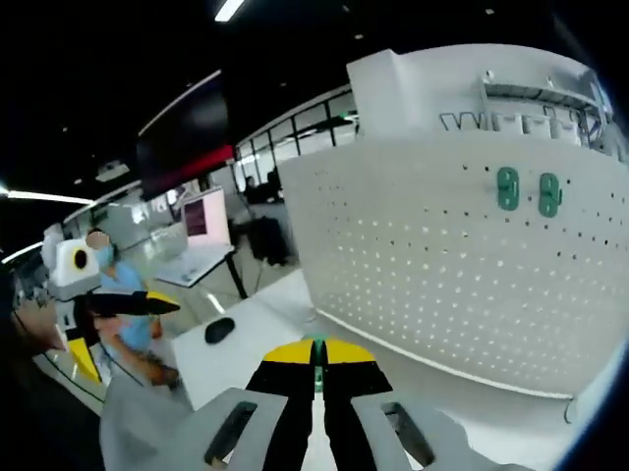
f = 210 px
farther from camera (pixel 374,95 vs pixel 358,192): pixel 374,95
pixel 332,133 depth: 3.7 meters
straight-line distance pixel 467,233 to pixel 374,95: 2.8 meters
pixel 440,266 observed depth: 0.2 meters
front-most of pixel 389,109, pixel 467,233: pixel 467,233
pixel 355,92 camera range: 2.3 meters
